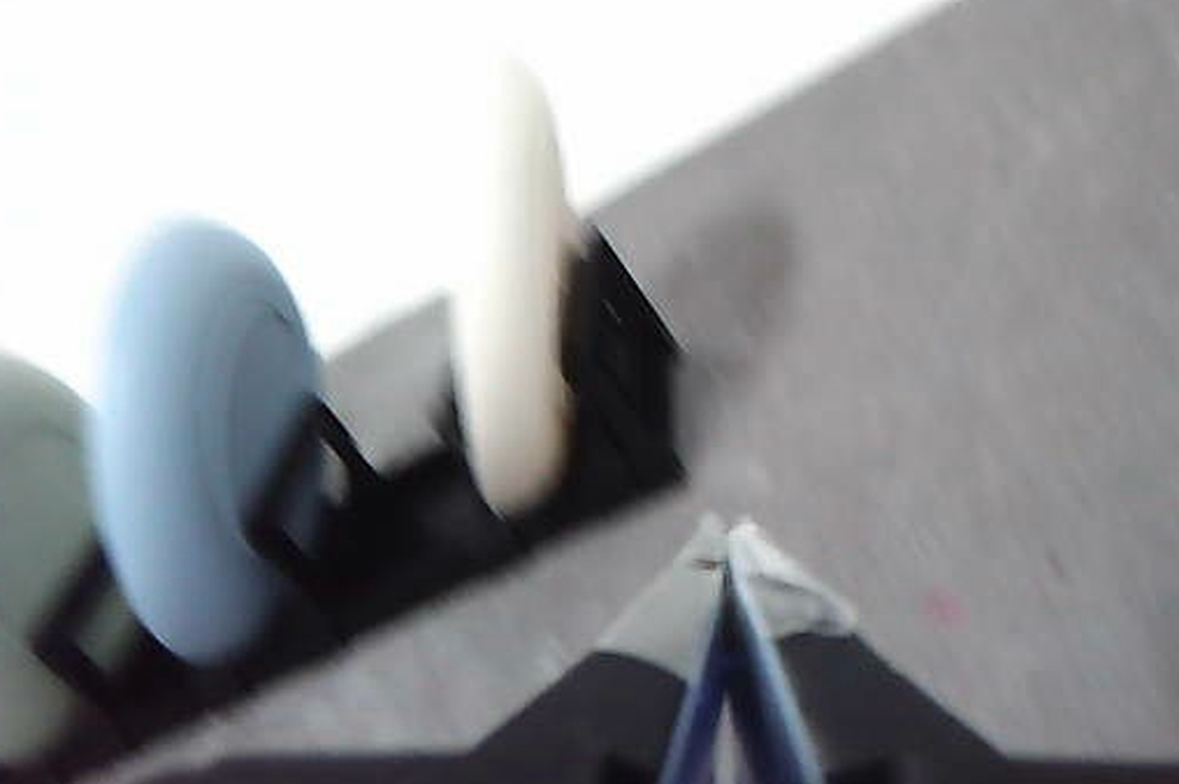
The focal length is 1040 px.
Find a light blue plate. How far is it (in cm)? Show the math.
Pixel: (207, 365)
Edge pixels: (162, 642), (234, 236)
Apparent size = √((234 - 162)² + (642 - 236)²) = 412 px
Real size ≈ 18.2 cm
Depth = focal length × real size / apparent size = 1040 × 18.2 / 412 = 45.9 cm
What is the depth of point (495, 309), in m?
0.369
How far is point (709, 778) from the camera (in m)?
0.113
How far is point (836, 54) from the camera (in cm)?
77.8
